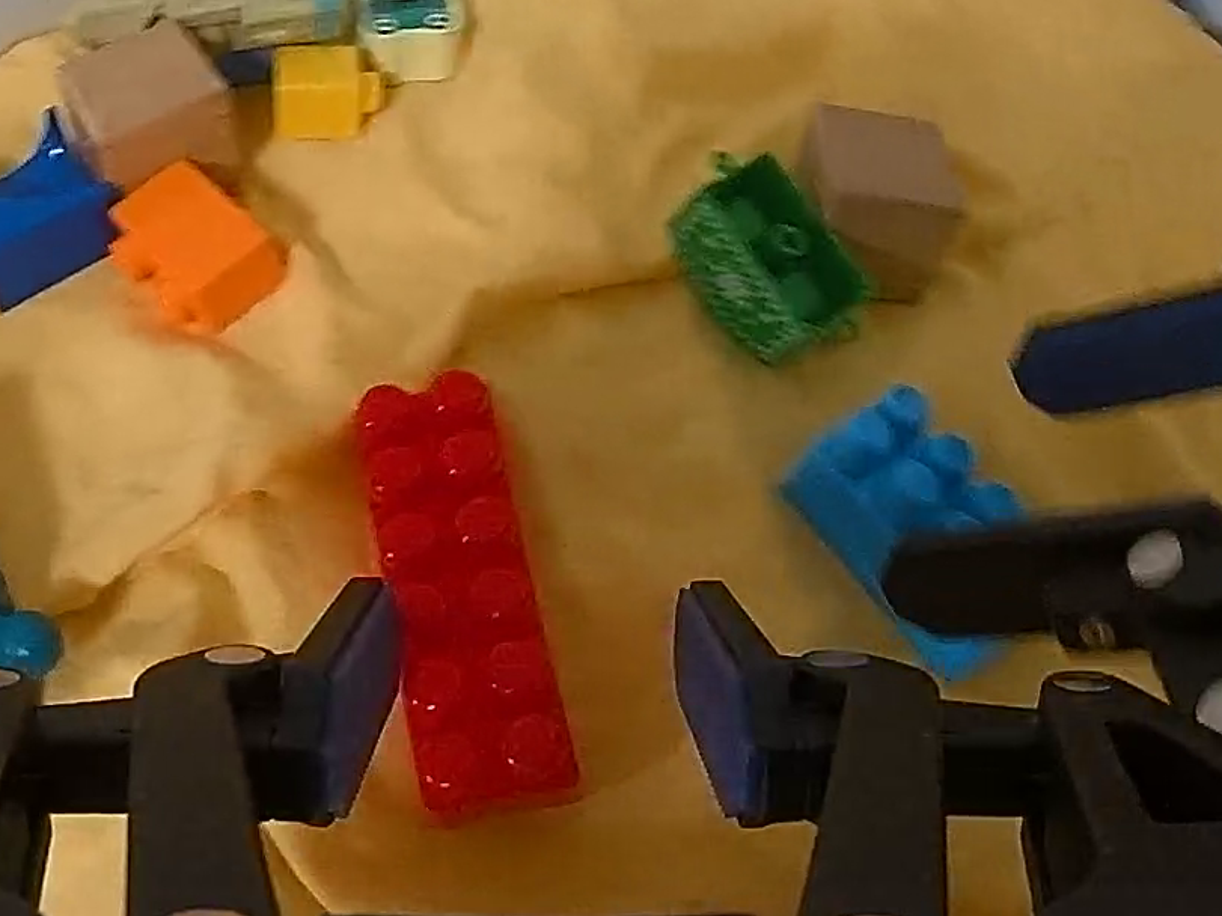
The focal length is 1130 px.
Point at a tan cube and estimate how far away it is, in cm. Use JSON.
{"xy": [883, 196], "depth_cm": 21.4}
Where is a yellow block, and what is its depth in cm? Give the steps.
Pixel: (326, 91)
Edge pixels: (329, 45), (329, 142)
Apparent span = 142 - 45 = 97 px
Real span ≈ 2.2 cm
Distance from the camera = focal length · real span / apparent span = 1130 · 2.2 / 97 = 25.6 cm
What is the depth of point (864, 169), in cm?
21.7
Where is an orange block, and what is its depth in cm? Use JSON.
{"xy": [198, 249], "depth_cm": 20.9}
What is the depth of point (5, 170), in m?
0.231
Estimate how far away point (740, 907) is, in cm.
15.8
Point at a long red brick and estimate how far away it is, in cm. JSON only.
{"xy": [469, 595], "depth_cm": 16.7}
